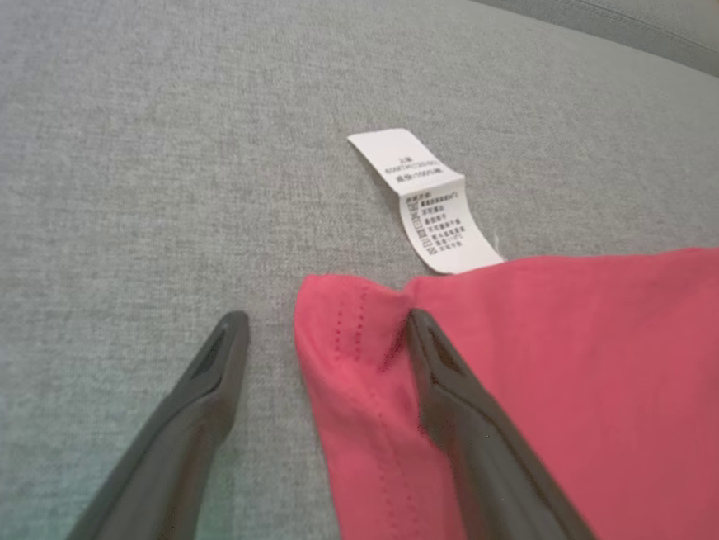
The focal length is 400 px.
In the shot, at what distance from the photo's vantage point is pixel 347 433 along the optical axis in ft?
0.31

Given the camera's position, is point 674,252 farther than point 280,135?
Yes

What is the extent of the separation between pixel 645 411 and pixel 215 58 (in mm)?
181

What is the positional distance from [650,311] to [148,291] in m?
0.16

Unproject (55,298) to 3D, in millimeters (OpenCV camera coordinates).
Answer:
(-72, 7, 88)

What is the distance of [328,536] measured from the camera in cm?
8.6

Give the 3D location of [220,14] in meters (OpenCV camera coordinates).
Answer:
(-0.054, -0.100, 0.157)

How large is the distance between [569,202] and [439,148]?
0.06 meters

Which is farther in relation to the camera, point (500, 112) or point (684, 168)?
point (684, 168)

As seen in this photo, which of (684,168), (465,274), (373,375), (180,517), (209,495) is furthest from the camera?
(684,168)

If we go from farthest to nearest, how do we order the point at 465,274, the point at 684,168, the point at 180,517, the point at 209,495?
the point at 684,168 > the point at 465,274 > the point at 209,495 > the point at 180,517

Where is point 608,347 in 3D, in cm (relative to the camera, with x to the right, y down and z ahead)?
(7.8, 2.4, 13.1)

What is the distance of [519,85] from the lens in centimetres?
19.5

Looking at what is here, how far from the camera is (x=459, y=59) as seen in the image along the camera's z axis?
19.2 centimetres

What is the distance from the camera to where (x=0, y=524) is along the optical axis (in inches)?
2.63

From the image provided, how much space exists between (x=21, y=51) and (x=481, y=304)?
16.4 cm

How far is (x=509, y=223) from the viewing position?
147 millimetres

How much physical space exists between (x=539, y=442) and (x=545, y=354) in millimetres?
26

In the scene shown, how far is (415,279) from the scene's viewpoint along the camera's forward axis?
4.78 inches

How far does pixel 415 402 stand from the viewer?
3.94 inches

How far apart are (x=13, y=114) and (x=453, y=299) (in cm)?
13.8

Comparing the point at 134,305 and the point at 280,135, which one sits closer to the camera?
the point at 134,305

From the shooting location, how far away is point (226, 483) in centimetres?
8.3
